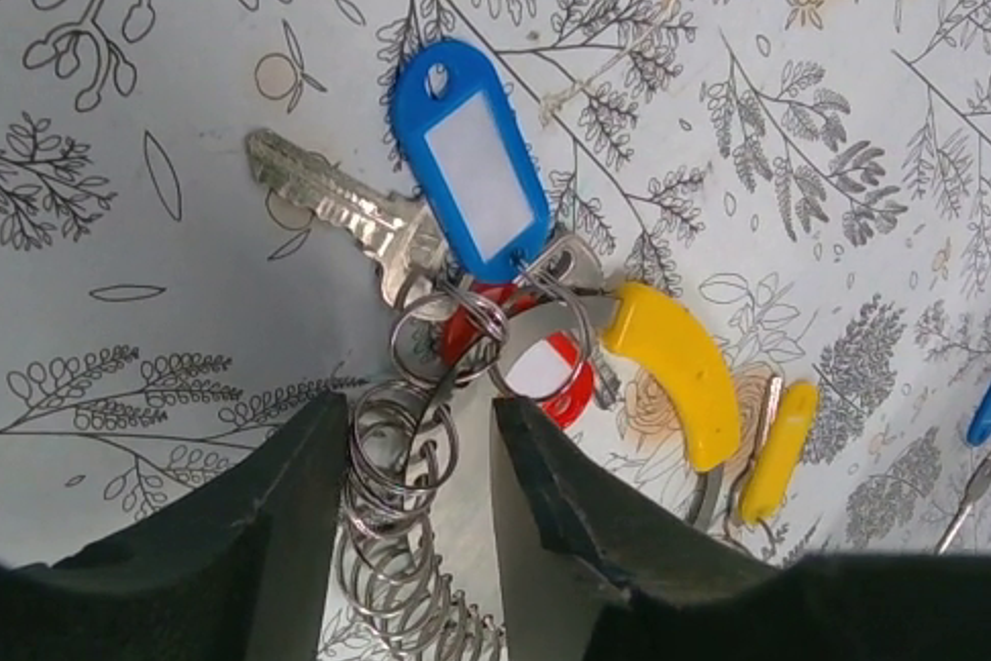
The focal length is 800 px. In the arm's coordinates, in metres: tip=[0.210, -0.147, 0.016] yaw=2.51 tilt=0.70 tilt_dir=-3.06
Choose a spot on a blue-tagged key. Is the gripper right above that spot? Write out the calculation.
Blue-tagged key: pixel (453, 119)
Going straight down, the gripper lands at: (389, 393)
Gap right in the picture ~ 0.012 m
Gap up in the picture ~ 0.052 m
Picture right, in the arm's axes = (cos(yaw), sin(yaw)) = (cos(2.51), sin(2.51)) = (-0.807, 0.590)
Picture up, in the arm's axes = (-sin(yaw), cos(yaw)) = (-0.590, -0.807)
Move = gap right * picture right + gap up * picture up = 0.012 * (-0.807, 0.590) + 0.052 * (-0.590, -0.807) = (-0.040, -0.035) m
New position = tip + move = (0.210, -0.147) + (-0.040, -0.035) = (0.170, -0.182) m
Length of the move = sqrt((-0.040)**2 + (-0.035)**2) = 0.053 m
Lined up (within 0.02 m)? 0.053 >= 0.02, so no
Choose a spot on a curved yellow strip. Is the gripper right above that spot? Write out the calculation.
Curved yellow strip: pixel (775, 462)
Going straight down, the gripper lands at: (389, 393)
Gap right in the picture ~ 0.133 m
Gap up in the picture ~ -0.065 m
Picture right, in the arm's axes = (cos(yaw), sin(yaw)) = (cos(2.51), sin(2.51)) = (-0.807, 0.590)
Picture up, in the arm's axes = (-sin(yaw), cos(yaw)) = (-0.590, -0.807)
Move = gap right * picture right + gap up * picture up = 0.133 * (-0.807, 0.590) + (-0.065) * (-0.590, -0.807) = (-0.069, 0.131) m
New position = tip + move = (0.210, -0.147) + (-0.069, 0.131) = (0.141, -0.016) m
Length of the move = sqrt((-0.069)**2 + 0.131**2) = 0.148 m
Lined up (within 0.02 m)? 0.148 >= 0.02, so no
